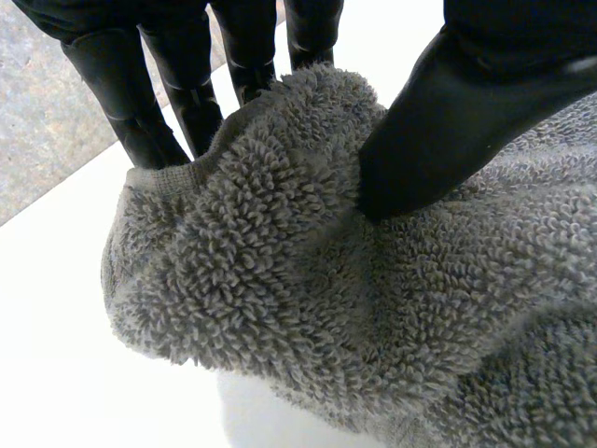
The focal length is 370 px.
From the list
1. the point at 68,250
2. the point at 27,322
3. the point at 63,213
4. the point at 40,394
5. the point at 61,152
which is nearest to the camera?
the point at 40,394

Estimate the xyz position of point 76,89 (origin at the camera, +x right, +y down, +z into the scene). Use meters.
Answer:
(-0.331, -0.204, 0.537)

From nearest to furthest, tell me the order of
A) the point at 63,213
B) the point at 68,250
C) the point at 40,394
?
the point at 40,394 → the point at 68,250 → the point at 63,213

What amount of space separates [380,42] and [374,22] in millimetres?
65

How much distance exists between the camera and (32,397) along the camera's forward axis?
278 mm

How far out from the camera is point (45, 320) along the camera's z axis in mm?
334

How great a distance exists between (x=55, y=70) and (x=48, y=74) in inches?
0.40

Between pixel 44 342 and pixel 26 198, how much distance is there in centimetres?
34.7

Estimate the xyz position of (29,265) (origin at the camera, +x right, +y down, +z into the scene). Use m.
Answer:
(-0.314, 0.045, 0.421)

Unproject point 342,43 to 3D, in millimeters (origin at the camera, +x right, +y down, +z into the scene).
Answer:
(56, -238, 472)

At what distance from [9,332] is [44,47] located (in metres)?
0.389

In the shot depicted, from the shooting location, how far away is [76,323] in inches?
12.30

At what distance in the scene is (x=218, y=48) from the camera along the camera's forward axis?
62.3 centimetres

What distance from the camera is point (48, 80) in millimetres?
516

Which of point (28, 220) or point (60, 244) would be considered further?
point (28, 220)

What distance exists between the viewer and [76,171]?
1.903 feet

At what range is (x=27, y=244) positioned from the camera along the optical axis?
1.530 ft

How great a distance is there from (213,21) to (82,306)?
0.501m

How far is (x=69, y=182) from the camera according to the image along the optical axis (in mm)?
559

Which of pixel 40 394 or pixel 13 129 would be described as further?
pixel 13 129

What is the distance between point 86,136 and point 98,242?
0.268 meters

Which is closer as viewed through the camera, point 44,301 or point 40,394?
point 40,394

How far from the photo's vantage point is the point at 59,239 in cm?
43.4
